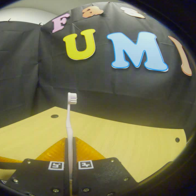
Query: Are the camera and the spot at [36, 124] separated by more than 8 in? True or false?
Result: True
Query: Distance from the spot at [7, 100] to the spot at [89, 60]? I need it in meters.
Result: 0.840
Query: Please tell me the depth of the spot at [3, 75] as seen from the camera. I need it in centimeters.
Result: 43.0
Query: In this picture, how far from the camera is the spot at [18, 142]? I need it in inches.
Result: 8.4
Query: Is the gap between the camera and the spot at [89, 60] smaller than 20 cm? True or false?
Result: False
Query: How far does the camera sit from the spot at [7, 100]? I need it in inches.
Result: 19.5
